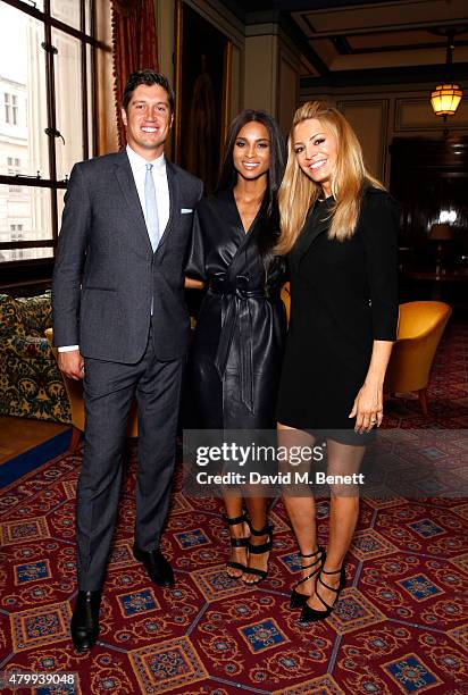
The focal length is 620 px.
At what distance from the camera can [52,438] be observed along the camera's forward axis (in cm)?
357

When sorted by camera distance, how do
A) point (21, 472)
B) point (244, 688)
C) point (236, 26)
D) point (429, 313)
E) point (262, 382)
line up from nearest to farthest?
1. point (244, 688)
2. point (262, 382)
3. point (21, 472)
4. point (429, 313)
5. point (236, 26)

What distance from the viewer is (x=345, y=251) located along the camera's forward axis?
1.73 metres

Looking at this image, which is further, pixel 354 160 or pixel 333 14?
pixel 333 14

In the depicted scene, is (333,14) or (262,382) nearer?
(262,382)

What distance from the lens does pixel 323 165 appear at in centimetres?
177

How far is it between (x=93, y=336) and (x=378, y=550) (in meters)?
1.48

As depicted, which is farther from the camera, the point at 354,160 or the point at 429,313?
the point at 429,313

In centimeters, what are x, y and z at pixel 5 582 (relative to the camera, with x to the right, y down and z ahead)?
(-82, 84, 220)

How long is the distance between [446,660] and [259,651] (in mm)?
562

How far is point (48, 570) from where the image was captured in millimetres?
2283

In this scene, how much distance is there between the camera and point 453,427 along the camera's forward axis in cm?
413

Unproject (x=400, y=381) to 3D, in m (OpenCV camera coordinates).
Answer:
(1.09, 0.22, 4.04)

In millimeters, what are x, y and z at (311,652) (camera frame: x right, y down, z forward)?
(235, 922, 1862)

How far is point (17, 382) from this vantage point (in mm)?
3904

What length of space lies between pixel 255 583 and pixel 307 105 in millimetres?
1624

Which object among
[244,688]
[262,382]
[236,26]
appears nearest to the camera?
[244,688]

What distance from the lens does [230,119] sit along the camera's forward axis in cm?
646

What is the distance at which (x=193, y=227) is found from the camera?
205 cm

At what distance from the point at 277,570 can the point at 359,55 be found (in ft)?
27.3

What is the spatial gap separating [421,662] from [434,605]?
326 millimetres

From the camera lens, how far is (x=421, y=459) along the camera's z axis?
3.58 m

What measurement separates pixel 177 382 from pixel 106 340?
333 millimetres
